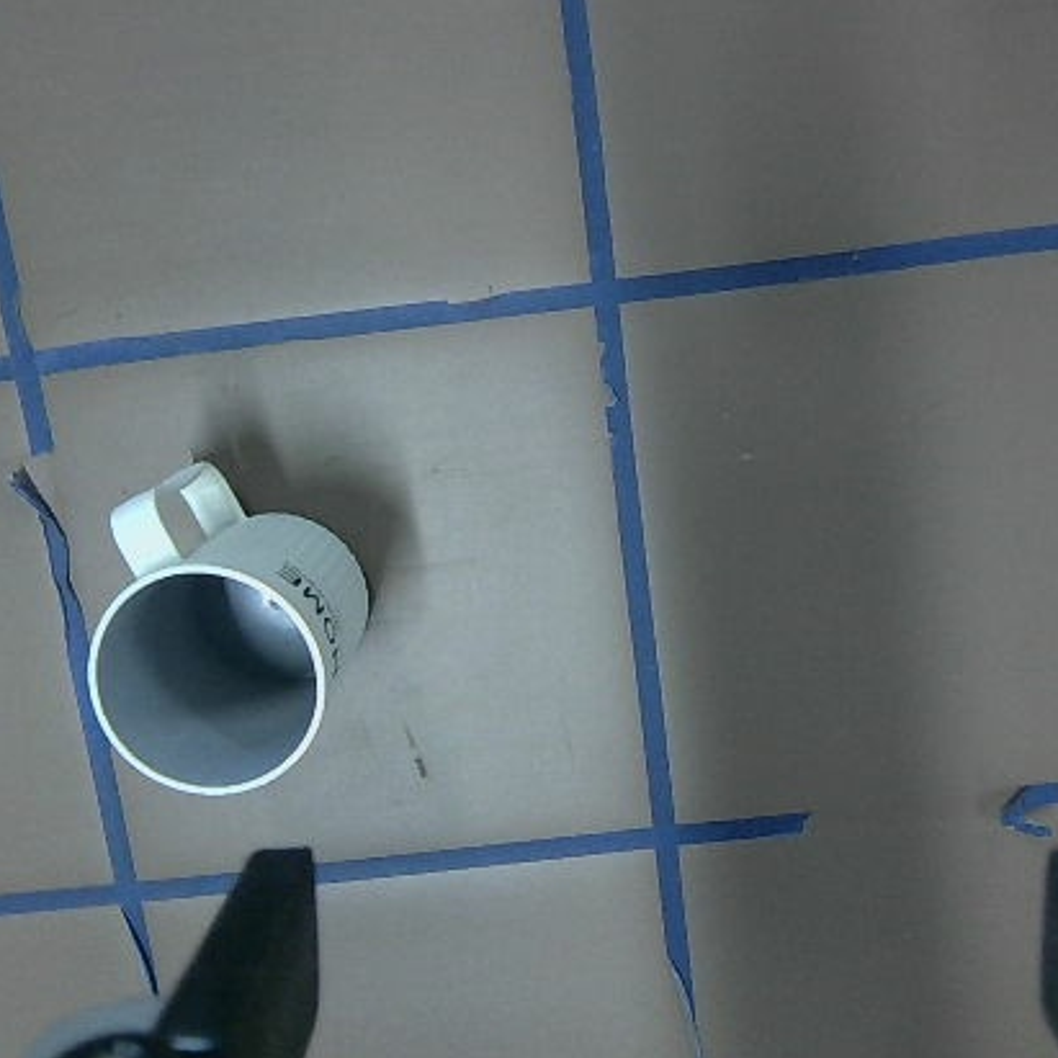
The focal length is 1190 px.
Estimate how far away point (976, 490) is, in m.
0.50
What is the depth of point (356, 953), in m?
0.54
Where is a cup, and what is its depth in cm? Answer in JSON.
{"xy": [238, 624], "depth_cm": 51.0}
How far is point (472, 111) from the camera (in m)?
0.47
